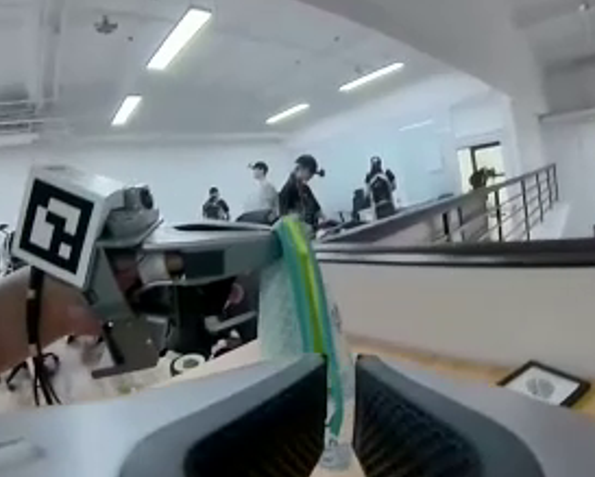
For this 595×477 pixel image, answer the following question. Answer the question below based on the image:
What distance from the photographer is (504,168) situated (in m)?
4.434

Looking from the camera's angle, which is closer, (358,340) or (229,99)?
(358,340)

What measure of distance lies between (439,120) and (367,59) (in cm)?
169.4

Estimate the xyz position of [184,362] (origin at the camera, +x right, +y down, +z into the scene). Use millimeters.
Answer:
(-608, 662, 1712)

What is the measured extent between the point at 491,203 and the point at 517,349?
3.183m

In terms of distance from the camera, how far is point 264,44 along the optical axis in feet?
14.633

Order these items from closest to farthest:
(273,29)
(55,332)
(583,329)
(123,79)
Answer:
(55,332)
(583,329)
(273,29)
(123,79)

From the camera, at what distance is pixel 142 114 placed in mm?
5763

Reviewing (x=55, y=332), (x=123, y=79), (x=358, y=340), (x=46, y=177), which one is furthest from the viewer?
(x=123, y=79)

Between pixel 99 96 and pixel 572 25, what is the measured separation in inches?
322.12

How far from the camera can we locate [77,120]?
5.202m

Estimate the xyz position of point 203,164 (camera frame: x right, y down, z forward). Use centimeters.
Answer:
(-190.7, -146.0, 648.4)

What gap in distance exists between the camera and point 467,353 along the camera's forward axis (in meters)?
0.742

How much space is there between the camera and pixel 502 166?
4457 millimetres

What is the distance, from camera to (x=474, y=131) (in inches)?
181.73

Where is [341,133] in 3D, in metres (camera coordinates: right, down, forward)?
(0.817, -2.019, 6.088)

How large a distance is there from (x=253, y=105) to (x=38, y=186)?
6757mm

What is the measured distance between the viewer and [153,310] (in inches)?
10.20

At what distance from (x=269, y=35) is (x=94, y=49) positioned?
2.410 metres

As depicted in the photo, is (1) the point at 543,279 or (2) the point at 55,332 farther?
(1) the point at 543,279

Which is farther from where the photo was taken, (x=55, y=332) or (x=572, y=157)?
(x=572, y=157)

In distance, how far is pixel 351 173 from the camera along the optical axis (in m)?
6.075

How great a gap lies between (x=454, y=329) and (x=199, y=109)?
6.477 m
